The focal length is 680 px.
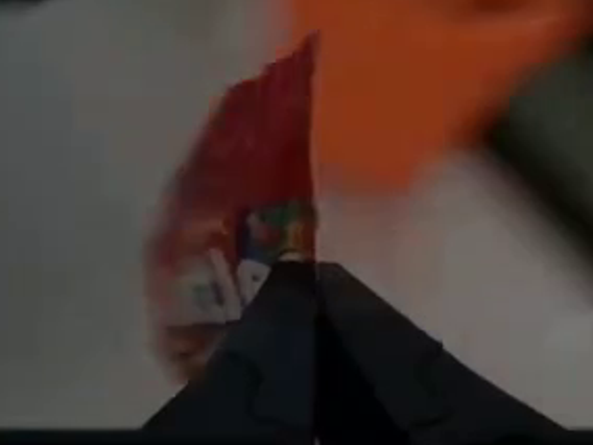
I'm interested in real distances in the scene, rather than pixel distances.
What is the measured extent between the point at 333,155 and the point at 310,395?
276 mm

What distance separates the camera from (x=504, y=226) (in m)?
0.373

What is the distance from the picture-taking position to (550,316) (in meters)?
0.341

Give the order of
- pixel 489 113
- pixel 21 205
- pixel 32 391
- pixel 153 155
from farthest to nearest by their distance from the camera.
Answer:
pixel 489 113
pixel 153 155
pixel 21 205
pixel 32 391

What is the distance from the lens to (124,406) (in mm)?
258

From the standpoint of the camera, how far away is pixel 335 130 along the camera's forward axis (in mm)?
322

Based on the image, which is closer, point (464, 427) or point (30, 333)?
point (464, 427)

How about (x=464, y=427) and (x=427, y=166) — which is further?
(x=427, y=166)

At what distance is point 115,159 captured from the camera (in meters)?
0.333

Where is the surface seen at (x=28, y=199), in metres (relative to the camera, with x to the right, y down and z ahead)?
(-0.124, -0.010, 0.305)

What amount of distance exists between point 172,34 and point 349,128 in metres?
0.152

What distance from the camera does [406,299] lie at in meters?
0.325

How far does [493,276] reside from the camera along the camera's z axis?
0.349 m

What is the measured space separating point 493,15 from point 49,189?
0.241 meters

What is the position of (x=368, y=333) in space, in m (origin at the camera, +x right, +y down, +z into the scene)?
(0.008, 0.013, 0.080)

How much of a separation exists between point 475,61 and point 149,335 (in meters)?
0.175

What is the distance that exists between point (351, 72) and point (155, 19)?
17.9 cm

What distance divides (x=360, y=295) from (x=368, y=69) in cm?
20.5

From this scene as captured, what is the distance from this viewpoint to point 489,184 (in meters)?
0.393

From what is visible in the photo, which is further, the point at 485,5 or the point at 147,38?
the point at 147,38

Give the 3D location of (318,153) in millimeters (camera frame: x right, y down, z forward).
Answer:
(11, -35, 339)

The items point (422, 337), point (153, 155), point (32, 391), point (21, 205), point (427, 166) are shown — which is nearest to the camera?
point (422, 337)

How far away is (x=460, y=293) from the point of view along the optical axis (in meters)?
0.337
